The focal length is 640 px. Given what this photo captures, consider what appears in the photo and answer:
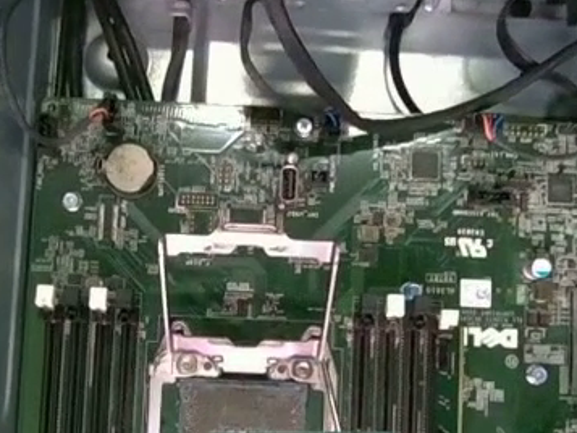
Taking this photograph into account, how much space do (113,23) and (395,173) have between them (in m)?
0.139

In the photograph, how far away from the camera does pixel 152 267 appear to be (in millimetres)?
261

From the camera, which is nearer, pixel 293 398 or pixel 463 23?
pixel 293 398

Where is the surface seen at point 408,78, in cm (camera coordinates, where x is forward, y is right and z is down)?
(29.5, 5.3, -6.1)

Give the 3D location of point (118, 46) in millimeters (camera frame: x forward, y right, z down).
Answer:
(286, -75, -75)

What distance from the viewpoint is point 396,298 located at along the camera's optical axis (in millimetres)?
247

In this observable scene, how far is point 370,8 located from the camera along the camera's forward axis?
0.207 meters

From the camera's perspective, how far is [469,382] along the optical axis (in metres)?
0.262

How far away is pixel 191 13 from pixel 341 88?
7.5 centimetres

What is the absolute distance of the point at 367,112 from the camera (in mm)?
291

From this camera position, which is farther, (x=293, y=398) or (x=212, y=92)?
(x=212, y=92)

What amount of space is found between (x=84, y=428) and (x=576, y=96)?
249 mm

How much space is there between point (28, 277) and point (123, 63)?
0.101 metres

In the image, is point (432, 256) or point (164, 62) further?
point (164, 62)

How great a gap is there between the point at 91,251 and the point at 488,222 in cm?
16.6

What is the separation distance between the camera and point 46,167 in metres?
0.265

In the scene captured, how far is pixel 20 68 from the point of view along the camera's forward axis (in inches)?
9.83

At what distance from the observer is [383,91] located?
293mm

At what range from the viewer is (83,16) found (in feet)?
0.956

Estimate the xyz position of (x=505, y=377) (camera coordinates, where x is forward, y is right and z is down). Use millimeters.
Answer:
(263, 89, 66)

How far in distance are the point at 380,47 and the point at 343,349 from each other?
0.446 ft

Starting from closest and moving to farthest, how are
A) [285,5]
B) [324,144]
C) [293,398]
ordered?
1. [285,5]
2. [293,398]
3. [324,144]

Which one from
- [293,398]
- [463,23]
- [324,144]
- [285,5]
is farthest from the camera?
[463,23]
